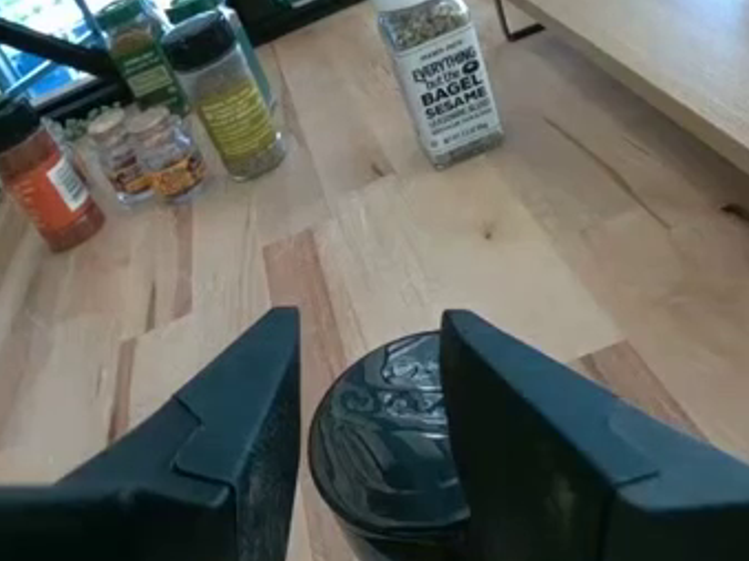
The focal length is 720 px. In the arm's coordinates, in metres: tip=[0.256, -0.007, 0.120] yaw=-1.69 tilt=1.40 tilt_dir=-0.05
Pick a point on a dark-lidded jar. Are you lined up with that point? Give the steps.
Dark-lidded jar: at (394, 456)
Where the gripper would land, going straight down: (416, 431)
Offset right in the picture ≈ -0.005 m
Offset up in the picture ≈ -0.004 m
Picture right, in the arm's axes = (cos(yaw), sin(yaw)) = (cos(-1.69), sin(-1.69)) = (-0.119, -0.993)
Picture up, in the arm's axes = (-sin(yaw), cos(yaw)) = (0.993, -0.119)
Move = offset right * picture right + offset up * picture up = -0.005 * (-0.119, -0.993) + (-0.004) * (0.993, -0.119) = (-0.003, 0.005) m
New position = tip + move = (0.256, -0.007) + (-0.003, 0.005) = (0.253, -0.002) m
Length of the move = sqrt((-0.003)^2 + 0.005^2) = 0.006 m
Lined up (within 0.02 m)? 0.006 < 0.02, so yes
